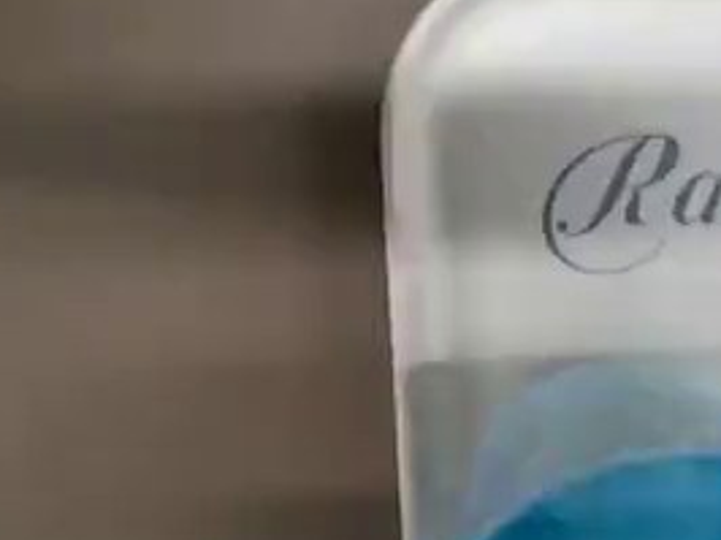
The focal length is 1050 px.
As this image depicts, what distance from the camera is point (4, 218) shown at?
22.1cm

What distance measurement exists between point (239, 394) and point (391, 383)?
31 millimetres

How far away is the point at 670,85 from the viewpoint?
7.64 inches

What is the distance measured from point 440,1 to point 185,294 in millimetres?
77

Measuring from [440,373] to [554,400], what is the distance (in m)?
0.024

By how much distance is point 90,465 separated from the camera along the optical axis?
0.758 feet

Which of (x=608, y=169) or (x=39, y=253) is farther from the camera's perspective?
(x=39, y=253)

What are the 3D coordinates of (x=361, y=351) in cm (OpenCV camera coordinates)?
(0.1, 1.7, 21.7)

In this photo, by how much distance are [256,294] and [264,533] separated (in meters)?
0.053

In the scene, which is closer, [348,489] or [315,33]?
[315,33]

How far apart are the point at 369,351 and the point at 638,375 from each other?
2.16 inches

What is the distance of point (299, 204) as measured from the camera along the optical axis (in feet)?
0.694

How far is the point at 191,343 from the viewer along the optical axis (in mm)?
222

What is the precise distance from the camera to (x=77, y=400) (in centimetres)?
22.8

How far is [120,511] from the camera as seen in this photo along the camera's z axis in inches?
9.16

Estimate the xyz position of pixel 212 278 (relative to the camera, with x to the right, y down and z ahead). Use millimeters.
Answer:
(-28, 2, 218)

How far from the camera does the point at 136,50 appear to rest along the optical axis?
210 mm

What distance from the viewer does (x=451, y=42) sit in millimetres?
198

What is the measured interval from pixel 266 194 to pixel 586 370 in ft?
0.238

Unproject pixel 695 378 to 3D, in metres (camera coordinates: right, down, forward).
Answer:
(0.068, 0.022, 0.206)
